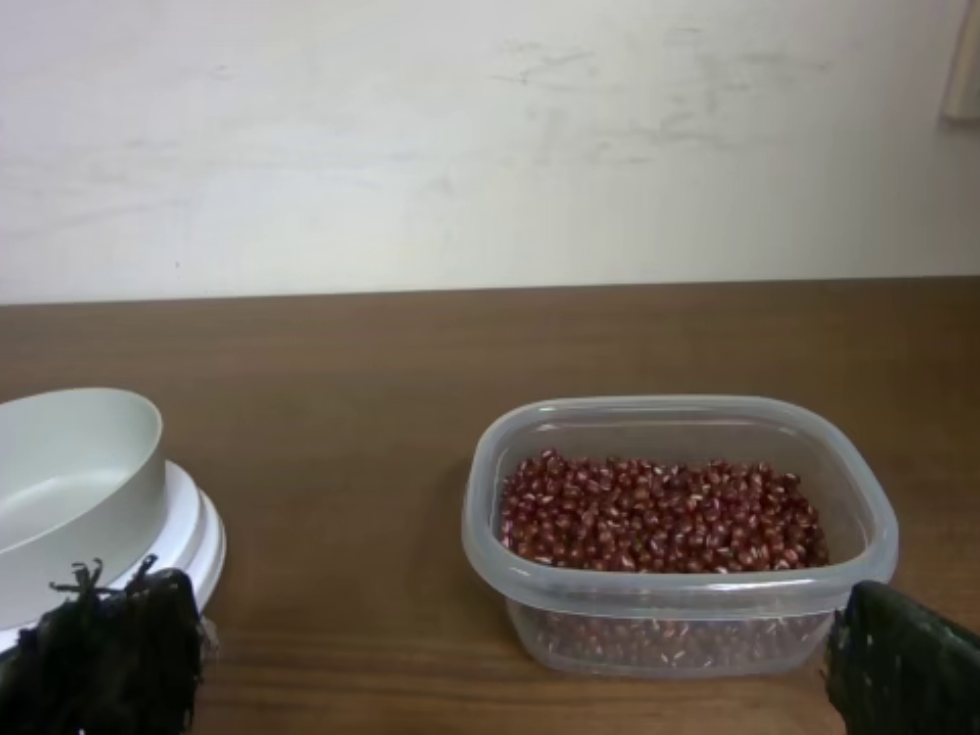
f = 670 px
### Before grasping the bowl at (664,625), what lateral and vertical alignment move is needed in cm?
right: 4.9 centimetres, down: 11.0 centimetres

### Would the gripper still be short of the bowl at (664,625) after advancing 4.6 centimetres in the direction it points? Answer yes or no.
yes

